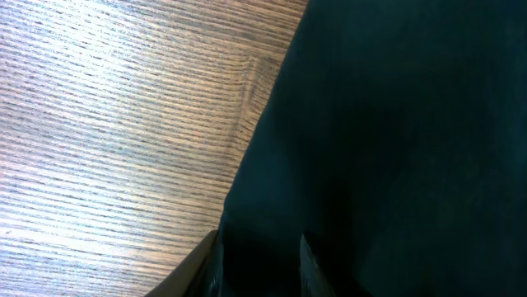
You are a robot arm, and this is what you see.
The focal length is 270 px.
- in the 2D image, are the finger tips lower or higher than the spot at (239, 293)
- higher
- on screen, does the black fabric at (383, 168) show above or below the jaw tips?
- above
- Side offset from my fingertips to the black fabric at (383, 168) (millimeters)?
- right 53 millimeters
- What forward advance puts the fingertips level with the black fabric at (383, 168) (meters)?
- 0.031 meters
